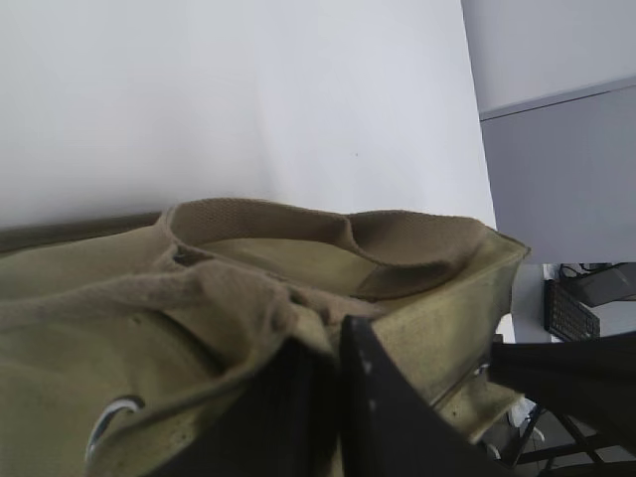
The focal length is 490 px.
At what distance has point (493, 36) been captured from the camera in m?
0.701

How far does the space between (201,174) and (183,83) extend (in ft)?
0.205

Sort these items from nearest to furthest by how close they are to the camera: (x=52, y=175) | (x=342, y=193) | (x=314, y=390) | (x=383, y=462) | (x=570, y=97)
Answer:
1. (x=383, y=462)
2. (x=314, y=390)
3. (x=52, y=175)
4. (x=342, y=193)
5. (x=570, y=97)

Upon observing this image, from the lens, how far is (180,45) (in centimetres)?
33.7

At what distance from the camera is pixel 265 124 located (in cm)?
38.9

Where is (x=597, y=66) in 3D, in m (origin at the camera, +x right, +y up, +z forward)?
(0.361, 0.202, 0.638)

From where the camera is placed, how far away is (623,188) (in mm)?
687

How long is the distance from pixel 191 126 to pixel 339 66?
0.605 feet

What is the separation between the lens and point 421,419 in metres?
0.075

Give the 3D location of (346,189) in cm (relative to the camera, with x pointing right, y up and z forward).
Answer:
(2.7, 3.1, 45.7)

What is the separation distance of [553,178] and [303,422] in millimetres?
753

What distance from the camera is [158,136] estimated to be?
31.9 cm

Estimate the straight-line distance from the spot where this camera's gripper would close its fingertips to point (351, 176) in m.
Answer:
0.354

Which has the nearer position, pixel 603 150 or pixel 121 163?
pixel 121 163

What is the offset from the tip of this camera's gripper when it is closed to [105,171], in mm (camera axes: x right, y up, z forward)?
(-129, 66, 172)

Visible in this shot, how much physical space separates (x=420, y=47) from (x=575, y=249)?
41.4 cm

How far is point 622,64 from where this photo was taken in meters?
0.621

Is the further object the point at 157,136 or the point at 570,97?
the point at 570,97

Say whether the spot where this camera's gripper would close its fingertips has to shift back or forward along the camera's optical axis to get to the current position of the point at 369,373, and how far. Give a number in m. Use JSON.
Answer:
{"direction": "back", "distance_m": 0.031}

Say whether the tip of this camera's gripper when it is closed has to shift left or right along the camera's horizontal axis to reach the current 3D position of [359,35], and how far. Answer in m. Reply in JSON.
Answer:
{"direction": "right", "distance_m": 0.039}

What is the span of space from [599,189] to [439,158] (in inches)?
11.03

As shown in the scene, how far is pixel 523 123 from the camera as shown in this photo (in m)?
0.719

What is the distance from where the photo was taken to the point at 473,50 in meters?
0.721

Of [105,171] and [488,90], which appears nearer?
[105,171]

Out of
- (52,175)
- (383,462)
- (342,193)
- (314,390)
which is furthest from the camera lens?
(342,193)

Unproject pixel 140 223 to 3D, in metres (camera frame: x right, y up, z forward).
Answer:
(-0.110, 0.000, 0.303)

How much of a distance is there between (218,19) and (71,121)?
14.1 centimetres
